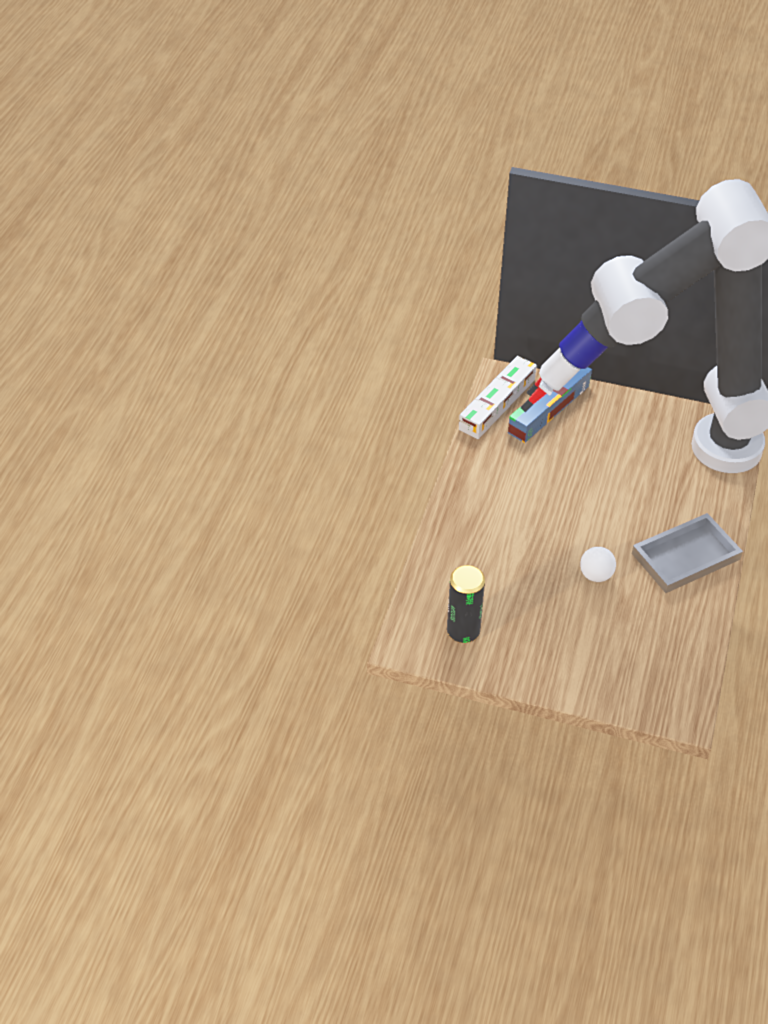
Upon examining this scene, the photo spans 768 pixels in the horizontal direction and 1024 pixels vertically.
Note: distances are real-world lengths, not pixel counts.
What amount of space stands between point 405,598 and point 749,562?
1.390 metres

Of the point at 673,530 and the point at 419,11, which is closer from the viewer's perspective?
the point at 673,530

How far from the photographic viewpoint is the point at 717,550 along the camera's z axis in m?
2.334

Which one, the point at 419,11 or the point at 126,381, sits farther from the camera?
the point at 419,11

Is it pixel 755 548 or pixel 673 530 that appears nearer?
pixel 673 530

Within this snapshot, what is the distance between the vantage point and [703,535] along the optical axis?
7.727ft

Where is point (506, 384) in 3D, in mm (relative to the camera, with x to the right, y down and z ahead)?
(220, -229, 2544)

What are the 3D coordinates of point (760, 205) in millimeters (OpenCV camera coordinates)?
(555, -452, 2085)

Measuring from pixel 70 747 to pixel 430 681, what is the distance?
1158 millimetres

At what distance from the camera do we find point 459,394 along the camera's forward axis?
375.5 cm

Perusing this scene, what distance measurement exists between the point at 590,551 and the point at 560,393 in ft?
1.231

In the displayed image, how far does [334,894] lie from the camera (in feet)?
9.192

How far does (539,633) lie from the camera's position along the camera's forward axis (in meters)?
2.222

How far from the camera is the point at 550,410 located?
2.513 metres

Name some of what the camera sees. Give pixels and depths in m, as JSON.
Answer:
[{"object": "ball", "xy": [598, 564], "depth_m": 2.251}, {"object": "tray", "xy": [686, 552], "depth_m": 2.330}]

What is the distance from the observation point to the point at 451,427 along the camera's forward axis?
367.3 centimetres

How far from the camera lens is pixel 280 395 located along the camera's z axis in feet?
12.298

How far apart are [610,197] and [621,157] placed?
6.828 ft
